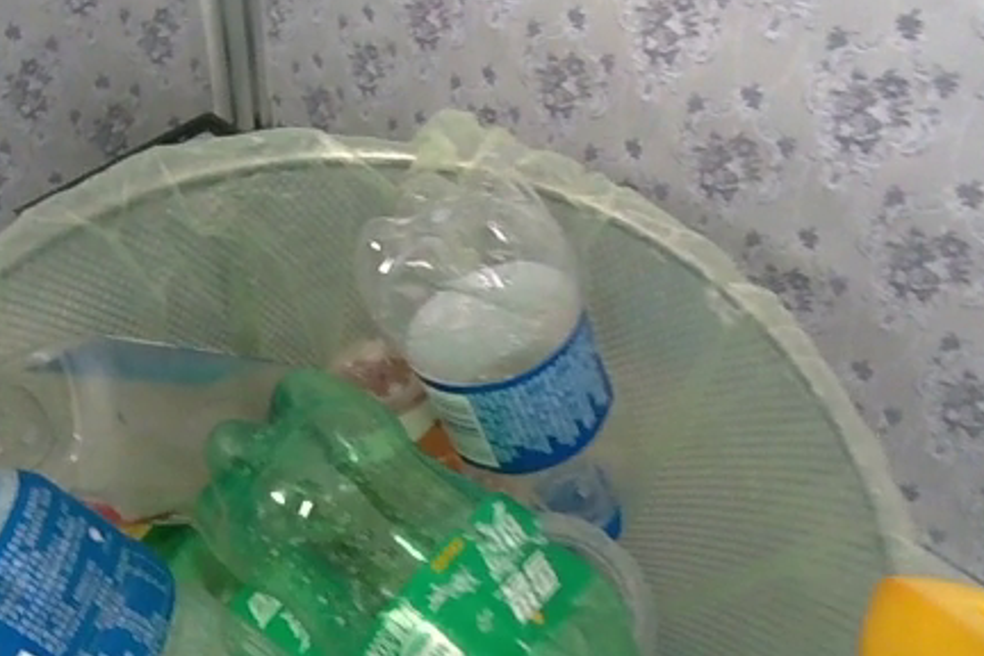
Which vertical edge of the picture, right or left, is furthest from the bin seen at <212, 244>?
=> Right.
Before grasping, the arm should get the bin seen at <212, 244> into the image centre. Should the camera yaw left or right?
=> Left.
